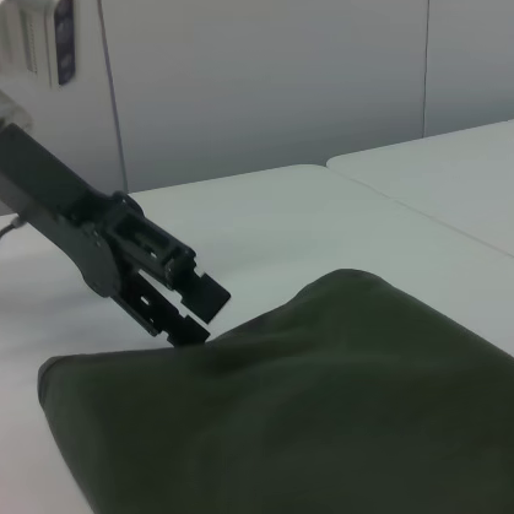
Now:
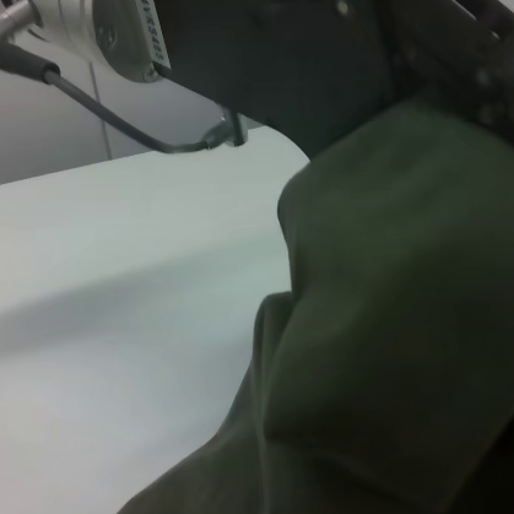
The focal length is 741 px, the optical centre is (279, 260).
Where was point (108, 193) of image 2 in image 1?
hidden
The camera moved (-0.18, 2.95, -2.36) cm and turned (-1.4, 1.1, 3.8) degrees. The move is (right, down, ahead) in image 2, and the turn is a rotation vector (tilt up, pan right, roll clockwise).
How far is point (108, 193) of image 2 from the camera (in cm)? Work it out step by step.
In image 1: hidden, so can't triangulate
Depth by eye ≈ 71.0 cm
